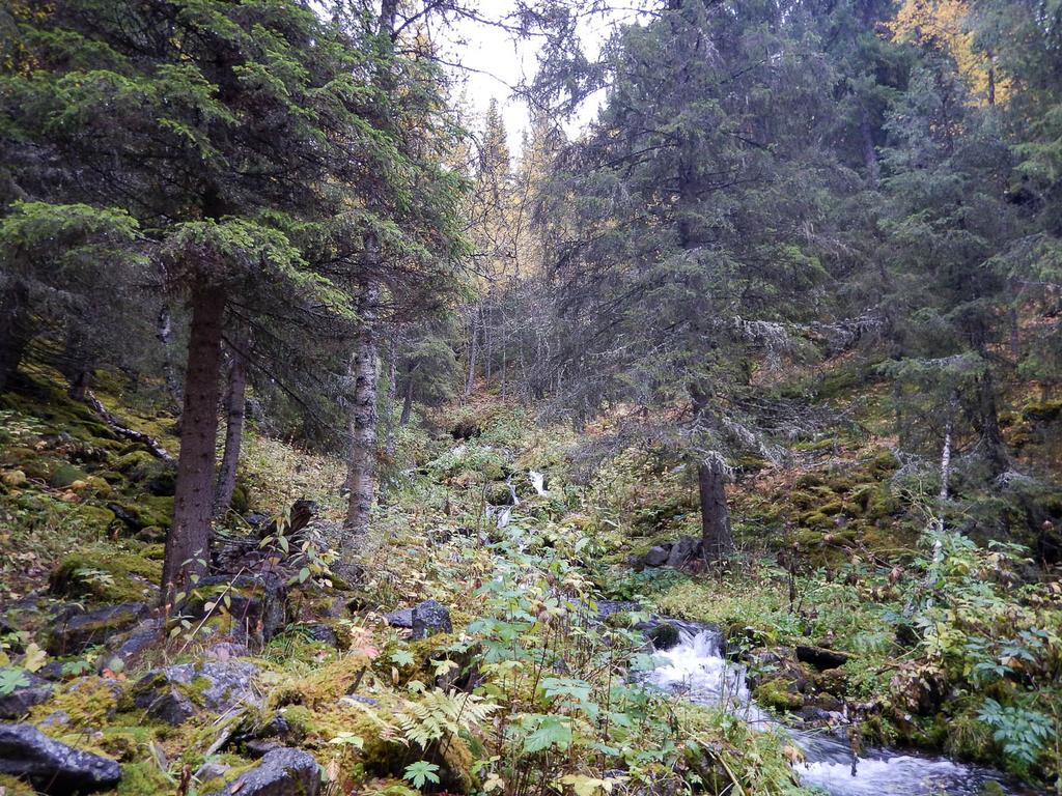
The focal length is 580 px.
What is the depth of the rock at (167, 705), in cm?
279.1
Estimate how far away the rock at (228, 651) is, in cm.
371.9
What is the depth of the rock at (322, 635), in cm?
482.8
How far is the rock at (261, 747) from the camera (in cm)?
256.1
